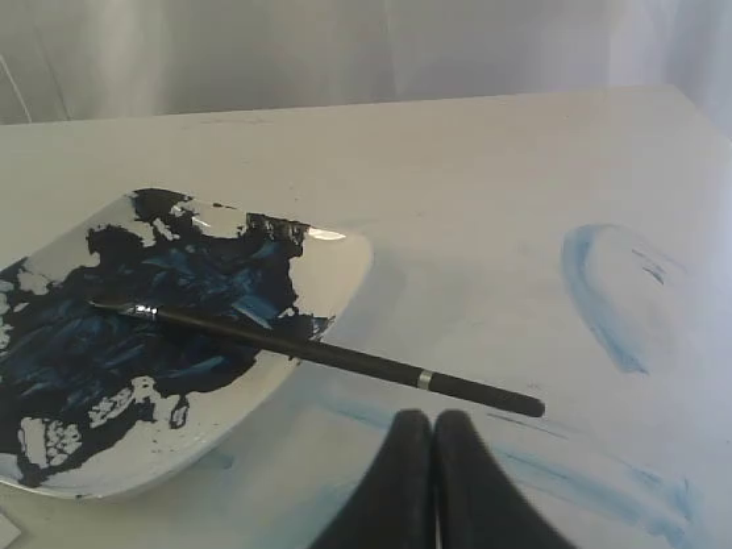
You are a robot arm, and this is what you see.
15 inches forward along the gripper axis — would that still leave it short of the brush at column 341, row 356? No
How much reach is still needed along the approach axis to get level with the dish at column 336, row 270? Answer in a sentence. Ignoring sideways offset, the dish at column 336, row 270 is ahead of the fingertips along the approach axis by 12.1 inches.
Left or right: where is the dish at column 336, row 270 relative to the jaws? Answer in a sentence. To center on the dish at column 336, row 270, the arm must translate left.
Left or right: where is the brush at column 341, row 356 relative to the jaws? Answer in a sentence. Relative to the gripper, the brush at column 341, row 356 is on the left.
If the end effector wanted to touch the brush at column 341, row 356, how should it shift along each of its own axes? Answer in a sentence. You'd move 1.6 inches to the left, 3.0 inches down and 7.9 inches forward.
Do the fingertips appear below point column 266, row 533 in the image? No.
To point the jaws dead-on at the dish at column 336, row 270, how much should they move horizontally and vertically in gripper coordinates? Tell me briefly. Move 2.1 inches to the left and 2.6 inches down.
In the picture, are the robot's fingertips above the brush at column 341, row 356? No.
